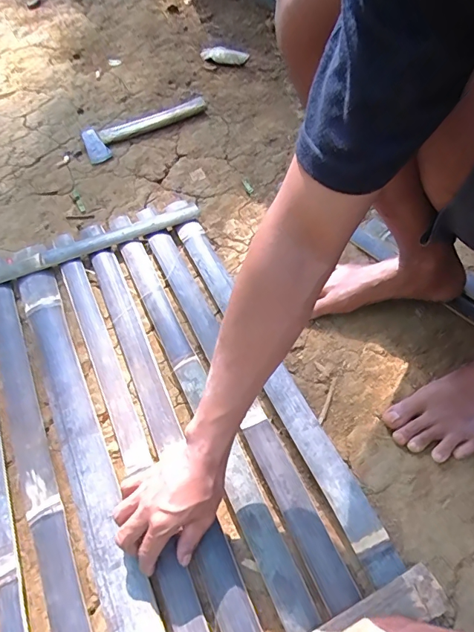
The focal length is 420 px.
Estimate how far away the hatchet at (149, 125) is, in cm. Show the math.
Opposite edges: (85, 149), (206, 107)
True span ≈ 27.2 cm
Apparent span = √((206 − 85)² + (149 − 107)²) = 128 px
Depth = focal length × true span ÷ apparent span = 420 × 27.2 ÷ 128 = 89.2 cm
